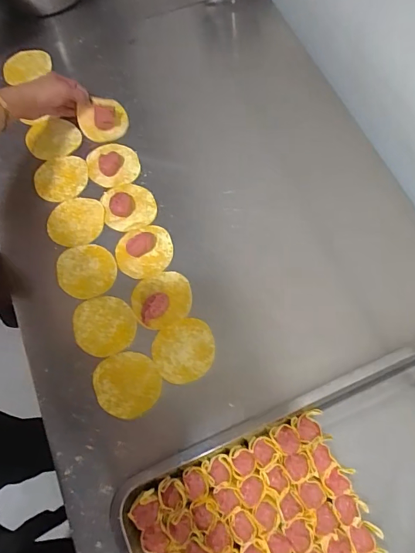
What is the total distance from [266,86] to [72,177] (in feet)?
1.279

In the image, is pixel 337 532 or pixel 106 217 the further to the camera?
pixel 106 217

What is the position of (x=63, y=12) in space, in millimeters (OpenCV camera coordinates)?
(-273, -500, 771)

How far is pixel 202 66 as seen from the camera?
807 millimetres

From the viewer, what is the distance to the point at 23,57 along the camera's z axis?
0.733 metres

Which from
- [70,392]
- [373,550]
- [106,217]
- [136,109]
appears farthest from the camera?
[136,109]

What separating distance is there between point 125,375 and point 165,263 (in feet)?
0.551

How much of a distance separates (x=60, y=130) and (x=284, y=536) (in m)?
0.657

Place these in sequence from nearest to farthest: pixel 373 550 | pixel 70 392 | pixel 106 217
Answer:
pixel 373 550 → pixel 70 392 → pixel 106 217

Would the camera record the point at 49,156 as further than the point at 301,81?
No

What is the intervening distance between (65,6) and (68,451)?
774 mm

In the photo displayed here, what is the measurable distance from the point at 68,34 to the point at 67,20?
27 millimetres

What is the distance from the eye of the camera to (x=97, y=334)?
0.560 m

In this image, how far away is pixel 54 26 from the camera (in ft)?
2.576

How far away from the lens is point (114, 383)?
53.2 cm

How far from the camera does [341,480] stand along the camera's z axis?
1.529 ft

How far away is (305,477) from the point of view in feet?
1.532

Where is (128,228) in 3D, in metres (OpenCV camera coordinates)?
(-0.120, -0.073, 0.620)

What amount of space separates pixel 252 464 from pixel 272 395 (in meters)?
0.095

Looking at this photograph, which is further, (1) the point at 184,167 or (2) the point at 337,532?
(1) the point at 184,167

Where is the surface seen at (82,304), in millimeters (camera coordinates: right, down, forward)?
(-176, 40, 573)

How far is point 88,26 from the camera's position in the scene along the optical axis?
0.780 meters

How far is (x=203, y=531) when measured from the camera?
0.446 metres
